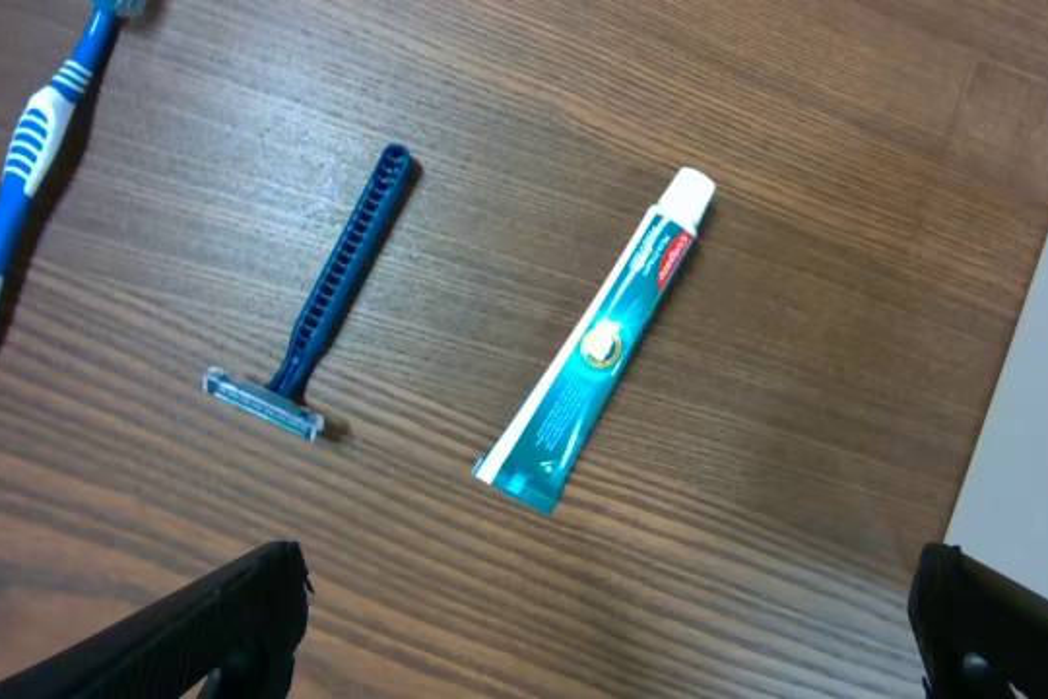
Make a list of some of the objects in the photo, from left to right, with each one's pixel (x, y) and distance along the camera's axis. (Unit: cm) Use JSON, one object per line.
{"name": "blue razor", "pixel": [278, 402], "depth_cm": 22.3}
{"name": "toothpaste tube", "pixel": [532, 461], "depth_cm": 24.4}

